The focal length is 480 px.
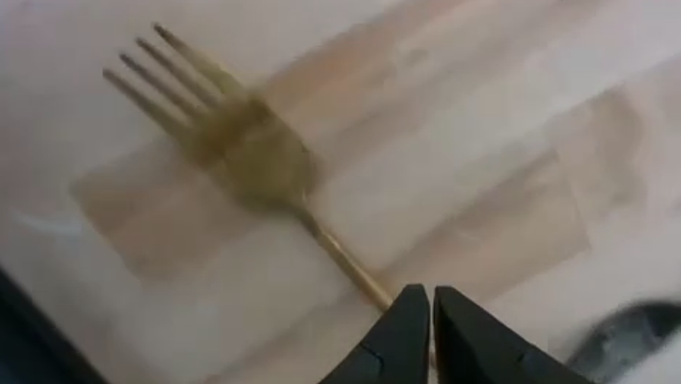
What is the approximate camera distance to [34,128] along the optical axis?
131mm

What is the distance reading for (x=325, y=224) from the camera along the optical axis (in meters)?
0.142

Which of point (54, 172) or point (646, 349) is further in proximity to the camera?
point (646, 349)

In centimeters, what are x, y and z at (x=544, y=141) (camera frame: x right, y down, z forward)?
(6.0, -1.5, 13.5)

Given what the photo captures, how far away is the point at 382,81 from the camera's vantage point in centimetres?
12.9

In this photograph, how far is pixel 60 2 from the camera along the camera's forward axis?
122 millimetres

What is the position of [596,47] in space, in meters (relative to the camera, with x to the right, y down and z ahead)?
(0.071, -0.040, 0.127)

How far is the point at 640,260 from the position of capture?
0.149 metres

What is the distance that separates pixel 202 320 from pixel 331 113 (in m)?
0.076

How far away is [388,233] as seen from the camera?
14.3cm

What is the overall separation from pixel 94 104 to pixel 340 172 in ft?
0.216

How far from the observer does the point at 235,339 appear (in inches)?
6.04

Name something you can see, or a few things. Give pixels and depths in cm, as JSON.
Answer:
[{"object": "tabletop", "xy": [560, 85], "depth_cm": 13.1}, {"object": "gold fork", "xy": [255, 166], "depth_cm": 13.5}]

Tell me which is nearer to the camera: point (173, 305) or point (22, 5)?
point (22, 5)

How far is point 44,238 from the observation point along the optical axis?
0.141 meters

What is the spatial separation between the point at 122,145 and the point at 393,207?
0.076 meters

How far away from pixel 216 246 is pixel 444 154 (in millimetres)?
72
